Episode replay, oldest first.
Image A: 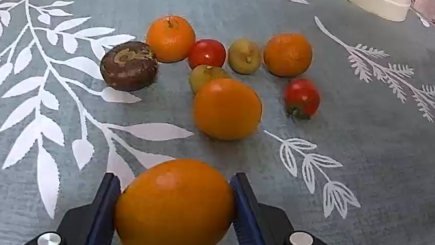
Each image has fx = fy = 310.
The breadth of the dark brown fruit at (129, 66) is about 0.04 m.
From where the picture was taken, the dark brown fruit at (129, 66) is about 0.21 m away.
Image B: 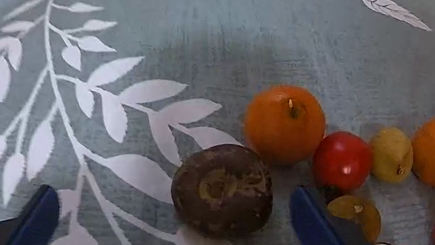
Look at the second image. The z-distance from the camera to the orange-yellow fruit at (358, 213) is 0.11 m.
